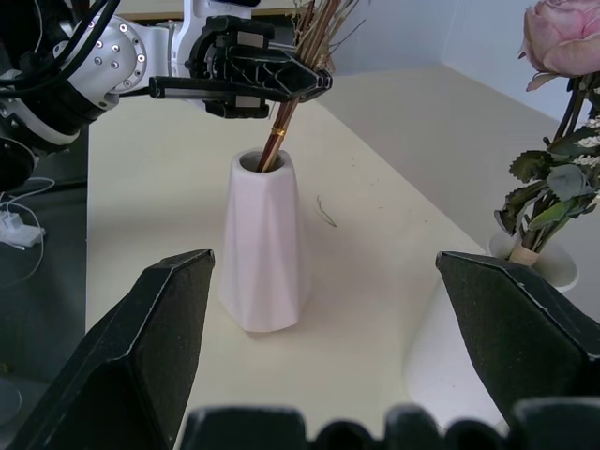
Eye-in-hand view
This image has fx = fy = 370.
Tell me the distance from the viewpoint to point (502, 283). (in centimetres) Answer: 7.6 centimetres
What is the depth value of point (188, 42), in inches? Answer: 10.0 inches
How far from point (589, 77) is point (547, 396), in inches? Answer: 6.2 inches
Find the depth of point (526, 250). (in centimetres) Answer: 20.3 centimetres
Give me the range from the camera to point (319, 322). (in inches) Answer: 12.9 inches
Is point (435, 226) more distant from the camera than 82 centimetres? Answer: no
